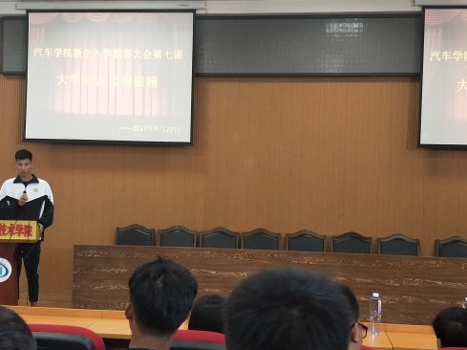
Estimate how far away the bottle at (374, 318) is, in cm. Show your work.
Edges: (376, 292), (373, 339)
Physical size ~ 24.9 cm
Apparent size = sqrt((376 - 373)**2 + (339 - 292)**2) = 47 px
Focal length ~ 590 px
Distance from the camera = focal length * physical size / apparent size = 590 * 24.9 / 47 = 312.6 cm
